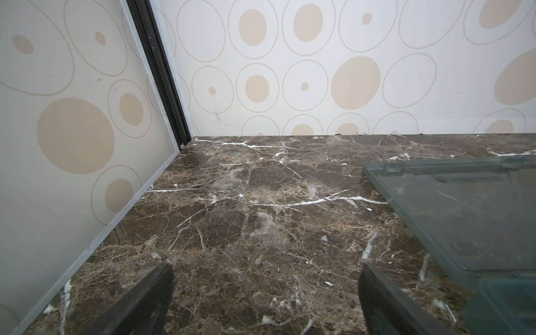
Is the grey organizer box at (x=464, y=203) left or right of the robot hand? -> Right.
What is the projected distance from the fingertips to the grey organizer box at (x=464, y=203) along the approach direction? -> 0.147 metres.
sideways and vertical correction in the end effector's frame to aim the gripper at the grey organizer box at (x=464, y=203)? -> Right by 0.277 metres, down by 0.070 metres.
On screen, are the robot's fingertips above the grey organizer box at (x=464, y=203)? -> No.
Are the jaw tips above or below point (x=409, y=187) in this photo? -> Below.
